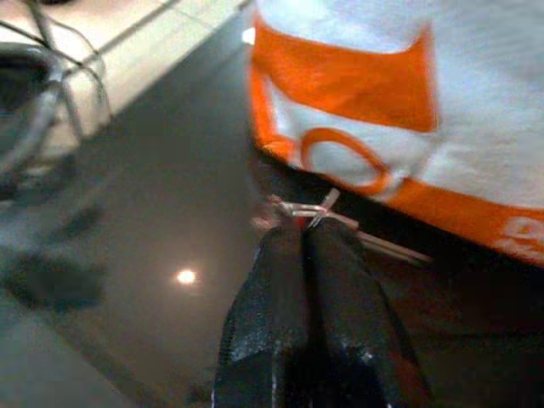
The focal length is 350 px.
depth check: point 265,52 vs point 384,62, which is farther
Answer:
Farther: point 265,52
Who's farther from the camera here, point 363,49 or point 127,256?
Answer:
Point 127,256 is more distant.
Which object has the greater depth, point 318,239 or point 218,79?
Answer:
Probably point 218,79.
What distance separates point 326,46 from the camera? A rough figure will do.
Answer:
I'd say 152 millimetres.
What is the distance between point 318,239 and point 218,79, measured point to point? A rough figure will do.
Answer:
They're about 212 millimetres apart.
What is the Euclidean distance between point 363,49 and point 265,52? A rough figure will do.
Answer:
~58 millimetres
